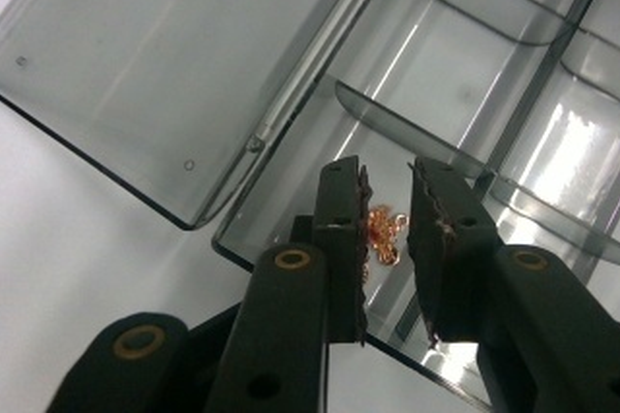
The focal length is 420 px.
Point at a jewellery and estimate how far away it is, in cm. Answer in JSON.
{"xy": [384, 223], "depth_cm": 15.2}
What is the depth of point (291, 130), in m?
0.158
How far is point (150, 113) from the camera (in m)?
0.160
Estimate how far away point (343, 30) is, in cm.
11.9
